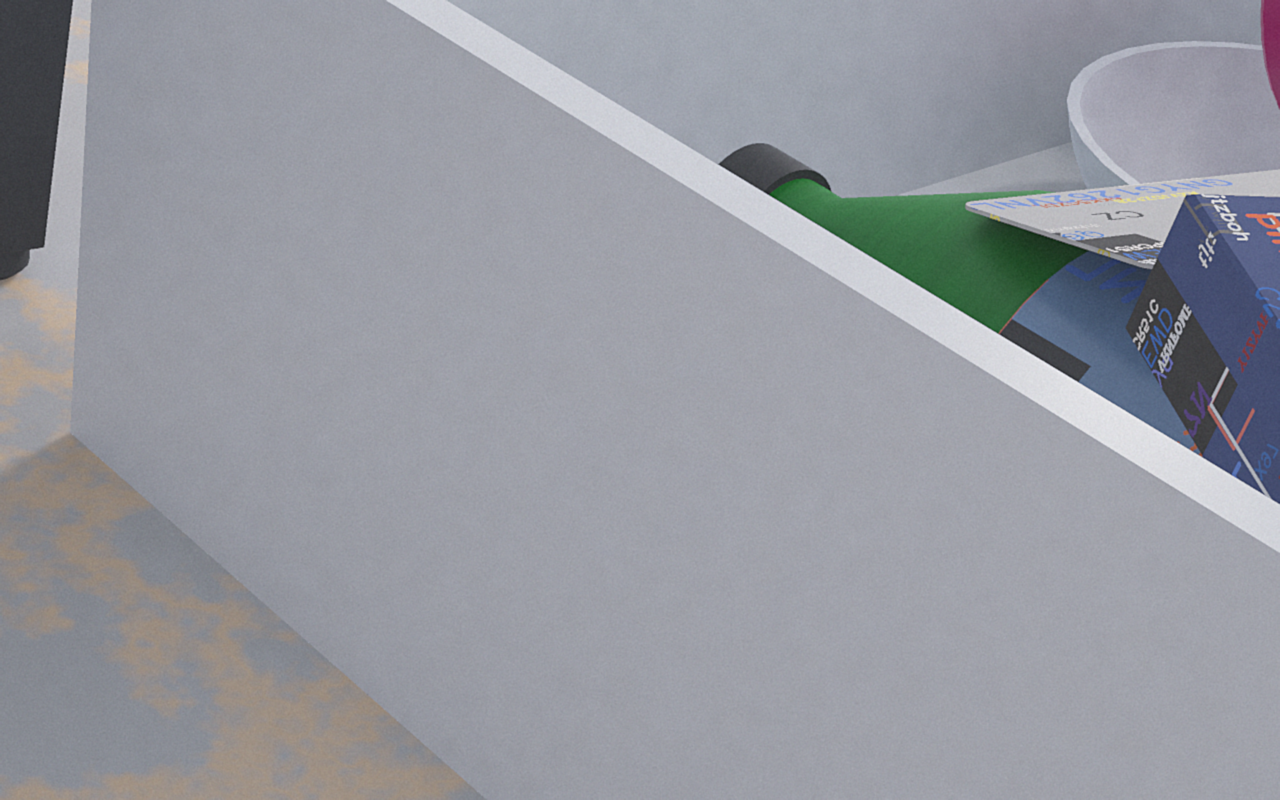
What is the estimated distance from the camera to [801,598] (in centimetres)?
33.8

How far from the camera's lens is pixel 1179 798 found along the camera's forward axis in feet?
0.98

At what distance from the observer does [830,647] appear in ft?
1.10

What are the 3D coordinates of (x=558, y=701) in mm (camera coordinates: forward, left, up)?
(385, 12, -46)

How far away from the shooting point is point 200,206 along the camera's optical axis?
16.64 inches

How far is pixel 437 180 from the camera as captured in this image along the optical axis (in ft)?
1.23

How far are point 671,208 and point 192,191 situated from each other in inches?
4.63

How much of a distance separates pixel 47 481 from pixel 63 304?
65 millimetres

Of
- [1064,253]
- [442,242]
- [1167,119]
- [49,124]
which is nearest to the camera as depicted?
[442,242]

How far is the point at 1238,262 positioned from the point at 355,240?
0.13m

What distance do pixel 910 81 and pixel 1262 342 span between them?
247mm

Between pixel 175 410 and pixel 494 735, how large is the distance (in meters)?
0.09

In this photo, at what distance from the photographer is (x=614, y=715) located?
37.5 centimetres

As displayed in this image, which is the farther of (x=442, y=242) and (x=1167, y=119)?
(x=1167, y=119)

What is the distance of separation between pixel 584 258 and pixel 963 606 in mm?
76

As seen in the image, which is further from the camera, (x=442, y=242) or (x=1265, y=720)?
(x=442, y=242)

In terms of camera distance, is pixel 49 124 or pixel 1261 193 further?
pixel 49 124

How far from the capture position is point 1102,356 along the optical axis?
43.0 centimetres

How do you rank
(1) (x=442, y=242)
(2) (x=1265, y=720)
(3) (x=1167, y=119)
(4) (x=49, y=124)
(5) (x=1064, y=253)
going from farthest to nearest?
(3) (x=1167, y=119) → (4) (x=49, y=124) → (5) (x=1064, y=253) → (1) (x=442, y=242) → (2) (x=1265, y=720)

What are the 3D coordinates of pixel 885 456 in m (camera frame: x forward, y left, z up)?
(0.320, -0.031, -0.007)

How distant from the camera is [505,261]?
366 mm

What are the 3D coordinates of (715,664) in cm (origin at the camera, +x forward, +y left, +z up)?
(35.5, -1.1, -3.7)

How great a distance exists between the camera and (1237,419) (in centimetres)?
36.7
